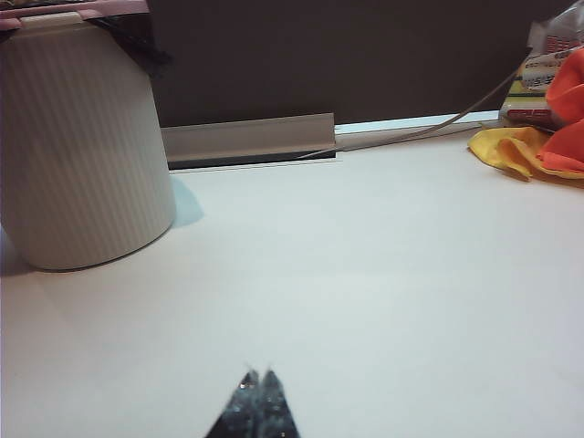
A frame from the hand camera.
Operator: What's the camera's distance to the point at (489, 85)? Tell me briefly.
Robot: Close to 752 millimeters.
Operator: How far is the point at (6, 43) from me, looking through this camera? Tell me briefly.
Robot: It's roughly 342 millimeters from the lens.
Operator: What's the depth of the point at (498, 225) in this frame? Tell me briefly.
Robot: Looks like 448 millimeters.
